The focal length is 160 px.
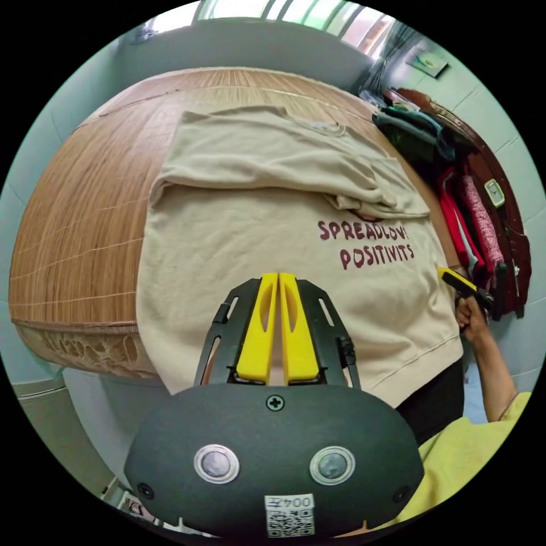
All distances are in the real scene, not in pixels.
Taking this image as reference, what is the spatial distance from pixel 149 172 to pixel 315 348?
332 millimetres

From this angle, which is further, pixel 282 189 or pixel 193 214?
pixel 282 189

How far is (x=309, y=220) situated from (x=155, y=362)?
267mm

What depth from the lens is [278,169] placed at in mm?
206

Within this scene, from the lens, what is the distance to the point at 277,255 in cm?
19.2

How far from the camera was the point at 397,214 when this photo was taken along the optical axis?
0.935 ft

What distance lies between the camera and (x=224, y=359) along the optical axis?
0.065 meters

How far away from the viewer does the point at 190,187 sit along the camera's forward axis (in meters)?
0.185

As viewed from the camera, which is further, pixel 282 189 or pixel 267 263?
pixel 282 189

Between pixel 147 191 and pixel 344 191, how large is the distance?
31.2 cm

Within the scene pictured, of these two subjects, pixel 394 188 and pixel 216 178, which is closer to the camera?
pixel 216 178

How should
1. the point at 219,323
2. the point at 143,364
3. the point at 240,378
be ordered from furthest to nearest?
1. the point at 143,364
2. the point at 219,323
3. the point at 240,378

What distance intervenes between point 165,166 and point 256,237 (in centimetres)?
18.8

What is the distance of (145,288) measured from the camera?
0.153 m

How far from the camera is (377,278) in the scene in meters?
0.228

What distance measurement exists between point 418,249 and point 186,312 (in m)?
0.464

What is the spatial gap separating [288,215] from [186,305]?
170 millimetres

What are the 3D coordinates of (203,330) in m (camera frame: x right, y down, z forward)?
(-0.074, 0.055, 0.154)

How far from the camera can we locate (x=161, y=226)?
0.171 m

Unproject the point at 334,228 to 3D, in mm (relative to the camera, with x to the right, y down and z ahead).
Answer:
(90, -76, 228)

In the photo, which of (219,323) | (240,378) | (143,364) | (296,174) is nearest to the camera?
(240,378)

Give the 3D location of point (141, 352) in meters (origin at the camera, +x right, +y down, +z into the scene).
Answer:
(-0.162, 0.090, 0.142)

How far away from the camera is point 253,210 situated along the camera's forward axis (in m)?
0.199
